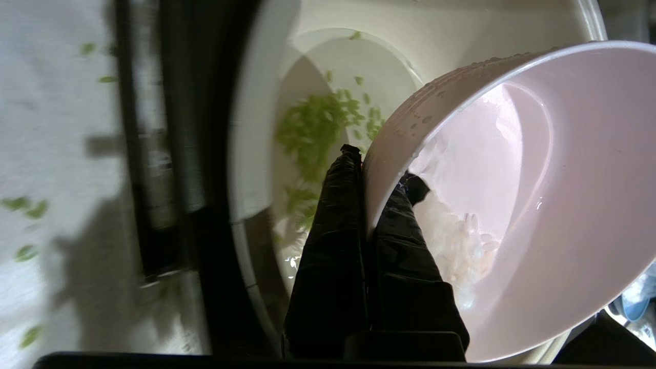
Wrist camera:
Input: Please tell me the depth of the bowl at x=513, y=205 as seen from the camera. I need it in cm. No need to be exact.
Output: 18cm
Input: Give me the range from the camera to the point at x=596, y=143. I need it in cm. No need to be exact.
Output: 15cm
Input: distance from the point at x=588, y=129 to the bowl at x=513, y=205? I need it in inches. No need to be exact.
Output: 2in
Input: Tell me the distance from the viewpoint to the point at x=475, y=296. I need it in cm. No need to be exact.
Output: 18cm
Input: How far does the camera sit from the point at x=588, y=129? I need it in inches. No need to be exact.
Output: 6in
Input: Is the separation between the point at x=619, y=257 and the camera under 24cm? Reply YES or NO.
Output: YES
